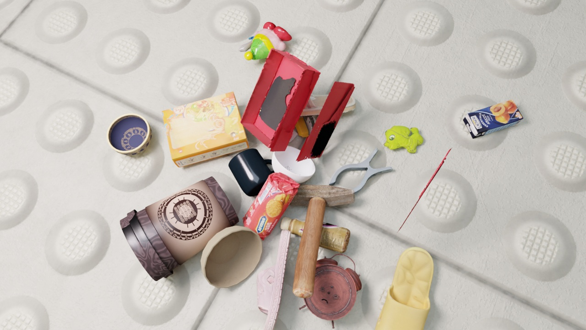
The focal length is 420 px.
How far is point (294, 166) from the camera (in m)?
1.028
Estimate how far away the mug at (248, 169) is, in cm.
106.2
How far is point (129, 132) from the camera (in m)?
1.087
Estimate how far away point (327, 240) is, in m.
0.977
